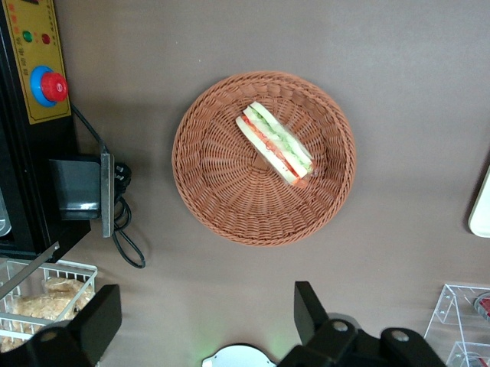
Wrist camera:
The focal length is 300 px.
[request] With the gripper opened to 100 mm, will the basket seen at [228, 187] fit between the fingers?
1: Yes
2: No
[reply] 2: No
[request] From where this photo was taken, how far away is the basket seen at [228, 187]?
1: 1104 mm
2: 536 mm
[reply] 2: 536 mm
